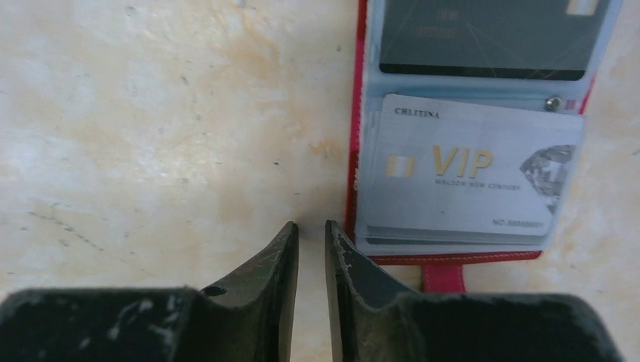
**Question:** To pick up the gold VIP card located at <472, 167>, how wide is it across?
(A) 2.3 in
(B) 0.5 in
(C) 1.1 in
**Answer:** A

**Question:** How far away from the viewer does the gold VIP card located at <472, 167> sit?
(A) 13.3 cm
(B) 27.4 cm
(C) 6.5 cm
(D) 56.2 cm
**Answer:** A

